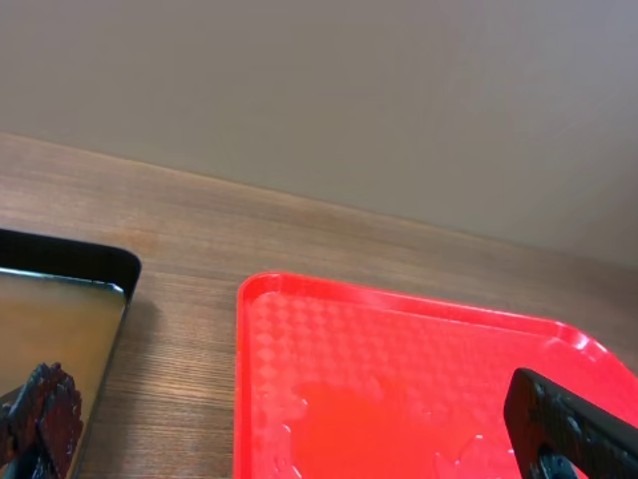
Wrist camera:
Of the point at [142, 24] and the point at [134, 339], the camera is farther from the point at [142, 24].
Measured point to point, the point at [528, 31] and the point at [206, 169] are 44.9 centimetres apart.
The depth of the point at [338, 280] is 46.7 centimetres.
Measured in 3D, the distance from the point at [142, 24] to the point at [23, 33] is 13.7 centimetres.
